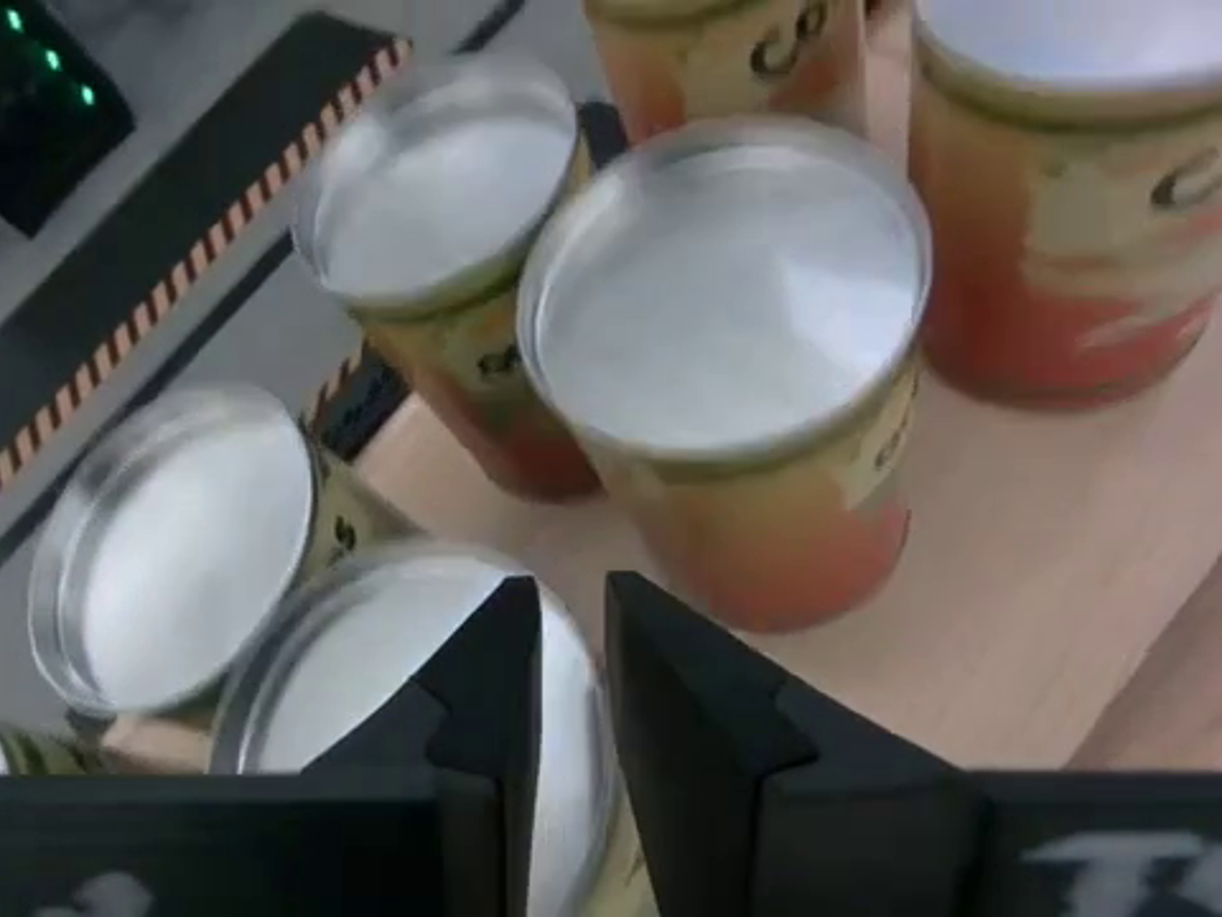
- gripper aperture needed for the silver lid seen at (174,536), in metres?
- I'd put it at 0.069 m.
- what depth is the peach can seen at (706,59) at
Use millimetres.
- The peach can seen at (706,59) sits about 191 mm away.
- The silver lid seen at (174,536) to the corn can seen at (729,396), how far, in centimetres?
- They're about 10.9 cm apart.
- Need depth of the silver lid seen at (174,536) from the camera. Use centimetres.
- Around 16.3 cm.
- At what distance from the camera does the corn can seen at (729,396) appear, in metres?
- About 0.129 m.
